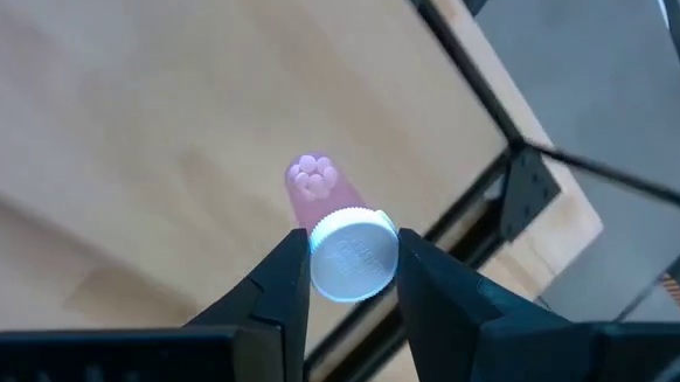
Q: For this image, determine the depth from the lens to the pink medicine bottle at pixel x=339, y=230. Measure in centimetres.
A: The camera is 9.6cm from the pink medicine bottle at pixel x=339, y=230.
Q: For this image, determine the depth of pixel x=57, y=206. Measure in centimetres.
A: The camera is 17.1cm from pixel x=57, y=206.
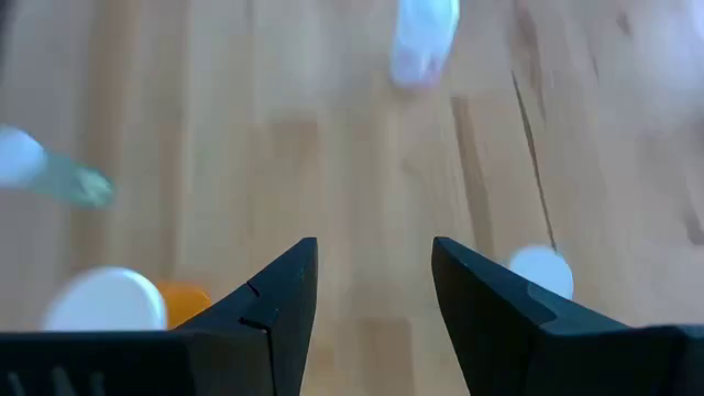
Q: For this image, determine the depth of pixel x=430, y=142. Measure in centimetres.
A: The camera is 22.5cm from pixel x=430, y=142.
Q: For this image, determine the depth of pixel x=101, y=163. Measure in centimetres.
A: The camera is 23.1cm from pixel x=101, y=163.
